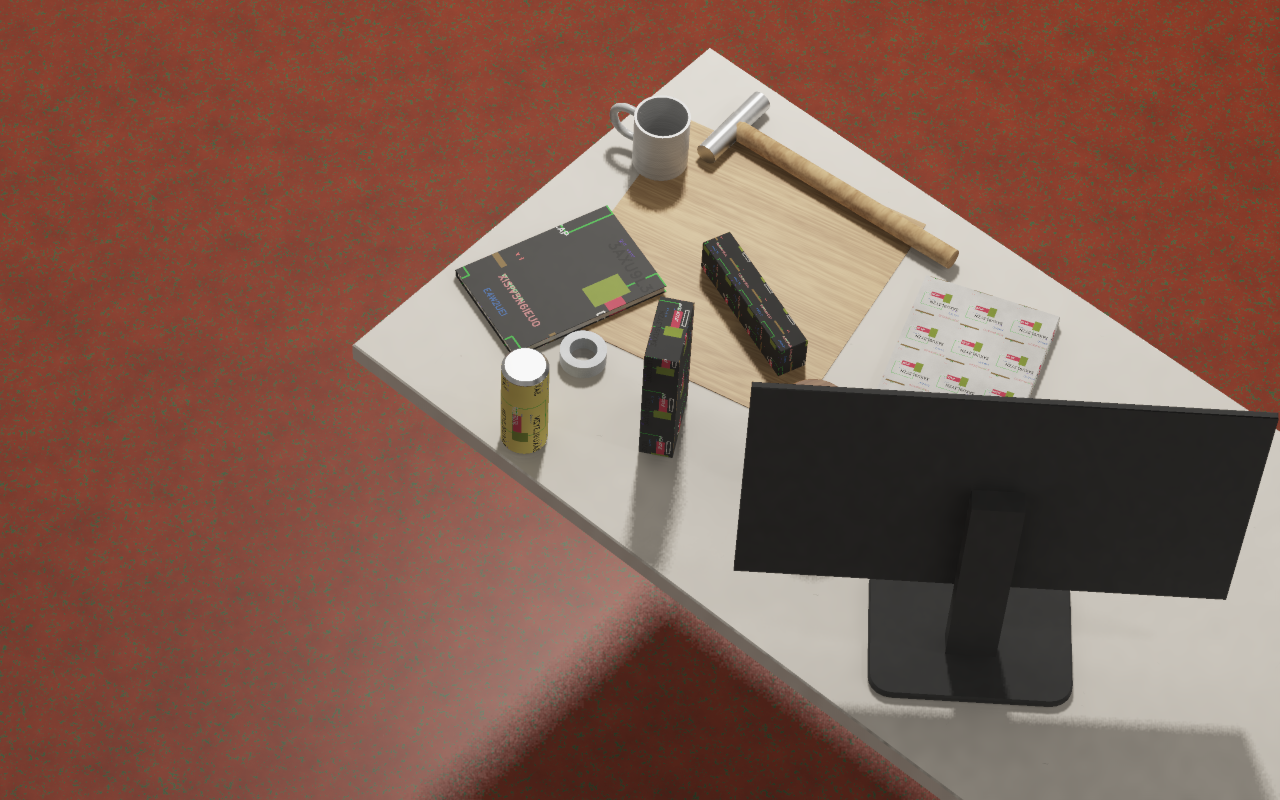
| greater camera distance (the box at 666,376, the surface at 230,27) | surface at 230,27 |
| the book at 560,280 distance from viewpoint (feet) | 14.0 |
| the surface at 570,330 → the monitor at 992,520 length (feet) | 2.2 |
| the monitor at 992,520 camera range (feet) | 12.4 |
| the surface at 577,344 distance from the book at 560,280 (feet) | 0.3 |
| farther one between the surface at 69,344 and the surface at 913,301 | surface at 69,344 |
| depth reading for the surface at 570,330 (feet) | 13.9 |
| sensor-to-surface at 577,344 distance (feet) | 13.8 |
